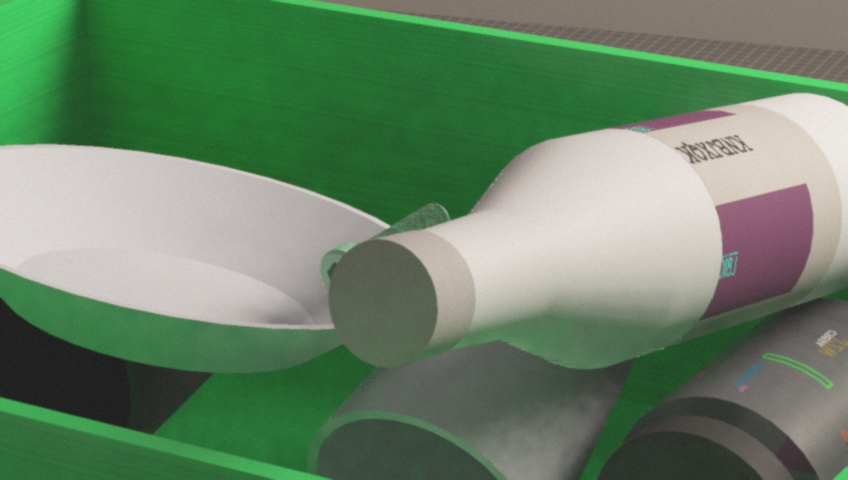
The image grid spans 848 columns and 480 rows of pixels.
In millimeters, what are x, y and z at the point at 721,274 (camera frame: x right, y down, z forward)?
(77, 9, 805)

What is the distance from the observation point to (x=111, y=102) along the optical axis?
42.46 inches

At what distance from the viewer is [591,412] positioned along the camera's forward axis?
0.88m

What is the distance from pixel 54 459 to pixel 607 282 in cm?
14.3

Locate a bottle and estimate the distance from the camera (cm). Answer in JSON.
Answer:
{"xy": [617, 241], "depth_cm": 77.0}

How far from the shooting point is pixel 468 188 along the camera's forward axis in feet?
3.31

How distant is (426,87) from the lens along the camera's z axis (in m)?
1.00

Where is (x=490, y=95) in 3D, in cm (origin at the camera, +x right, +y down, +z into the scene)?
(2.1, -4.6, 99.3)

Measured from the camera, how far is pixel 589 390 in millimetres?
876

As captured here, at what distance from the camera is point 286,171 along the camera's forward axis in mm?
1048

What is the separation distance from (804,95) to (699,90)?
0.172ft

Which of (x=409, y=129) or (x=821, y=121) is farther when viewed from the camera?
(x=409, y=129)

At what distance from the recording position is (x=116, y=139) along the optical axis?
1.08 metres

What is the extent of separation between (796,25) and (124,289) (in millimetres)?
2891

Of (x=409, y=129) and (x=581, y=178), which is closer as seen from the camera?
(x=581, y=178)

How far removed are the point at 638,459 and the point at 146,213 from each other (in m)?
0.18

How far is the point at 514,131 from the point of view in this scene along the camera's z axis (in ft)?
3.26

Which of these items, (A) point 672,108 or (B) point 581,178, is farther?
(A) point 672,108
